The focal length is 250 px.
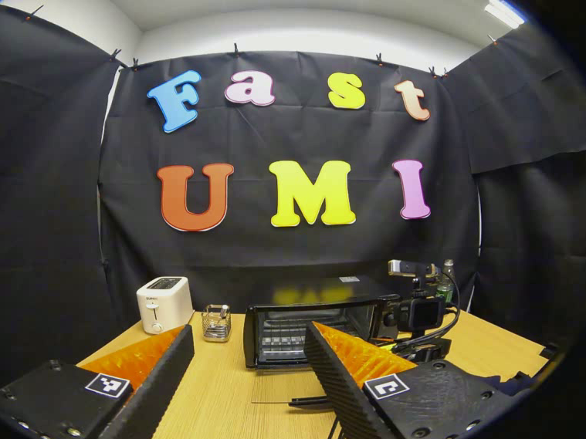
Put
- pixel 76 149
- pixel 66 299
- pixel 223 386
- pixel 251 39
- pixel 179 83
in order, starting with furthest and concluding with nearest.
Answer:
pixel 251 39 → pixel 179 83 → pixel 76 149 → pixel 66 299 → pixel 223 386

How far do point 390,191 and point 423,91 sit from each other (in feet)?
2.405

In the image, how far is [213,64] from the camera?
0.999 metres

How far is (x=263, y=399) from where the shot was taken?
370 millimetres

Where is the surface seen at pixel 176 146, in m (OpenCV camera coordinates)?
(-0.501, -0.368, 0.950)

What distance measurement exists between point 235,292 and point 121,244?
0.556 m

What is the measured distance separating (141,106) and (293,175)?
85.2cm

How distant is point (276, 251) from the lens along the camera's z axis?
0.979 metres

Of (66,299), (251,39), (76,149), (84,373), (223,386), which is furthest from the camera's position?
(251,39)

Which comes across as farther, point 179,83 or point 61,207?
point 179,83

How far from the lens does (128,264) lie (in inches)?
34.80

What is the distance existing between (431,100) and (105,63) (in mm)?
1765

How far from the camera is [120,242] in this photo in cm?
86.8

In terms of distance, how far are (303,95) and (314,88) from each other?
0.085m

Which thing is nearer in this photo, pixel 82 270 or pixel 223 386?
pixel 223 386

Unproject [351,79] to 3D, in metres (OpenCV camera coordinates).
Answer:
(0.347, -0.842, 1.093)

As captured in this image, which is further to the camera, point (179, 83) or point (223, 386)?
point (179, 83)

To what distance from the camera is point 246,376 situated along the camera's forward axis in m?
0.450

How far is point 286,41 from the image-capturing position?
1.139 metres

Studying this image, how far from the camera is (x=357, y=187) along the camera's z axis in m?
1.040

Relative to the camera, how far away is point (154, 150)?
37.08 inches

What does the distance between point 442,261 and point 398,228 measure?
34.7 cm

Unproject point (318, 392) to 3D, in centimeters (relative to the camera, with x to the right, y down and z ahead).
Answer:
(7.3, 41.1, 39.7)
